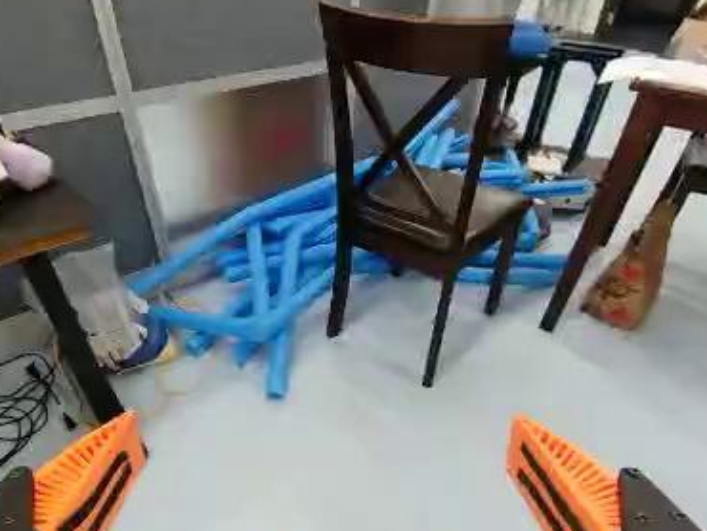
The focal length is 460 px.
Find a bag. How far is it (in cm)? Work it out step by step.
Location: (623, 293)
Edges: (605, 322), (675, 217)
Size in pixels = √((675 − 605)² + (322 − 217)²) = 126 px
Physical size ≈ 44.2 cm
Distance from the camera = focal length × physical size ÷ size in pixels = 460 × 44.2 ÷ 126 = 161.4 cm
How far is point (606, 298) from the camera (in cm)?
154.2
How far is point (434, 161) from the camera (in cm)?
187.5
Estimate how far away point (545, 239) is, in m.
1.992
